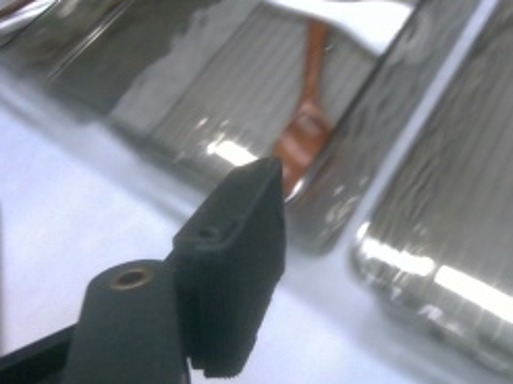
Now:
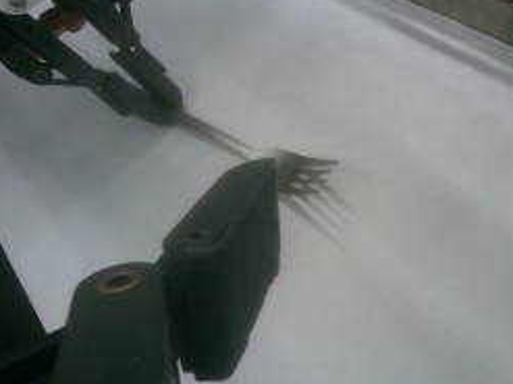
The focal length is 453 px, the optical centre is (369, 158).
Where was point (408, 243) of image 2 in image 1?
out of view
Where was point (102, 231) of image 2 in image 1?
out of view
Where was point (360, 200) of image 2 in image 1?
out of view
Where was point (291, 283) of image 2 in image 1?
out of view
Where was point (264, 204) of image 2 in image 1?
on the gripper
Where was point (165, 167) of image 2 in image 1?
out of view
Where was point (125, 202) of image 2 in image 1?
out of view
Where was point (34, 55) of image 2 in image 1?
out of view
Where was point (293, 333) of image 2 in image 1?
out of view
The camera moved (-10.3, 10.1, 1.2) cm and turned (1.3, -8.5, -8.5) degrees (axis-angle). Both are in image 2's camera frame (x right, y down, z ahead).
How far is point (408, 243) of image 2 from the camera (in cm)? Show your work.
Match in image 1: out of view, so can't triangulate
Depth by eye ≈ 20.3 cm
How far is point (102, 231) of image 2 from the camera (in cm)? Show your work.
Match in image 1: out of view, so can't triangulate
Depth by eye ≈ 23.7 cm
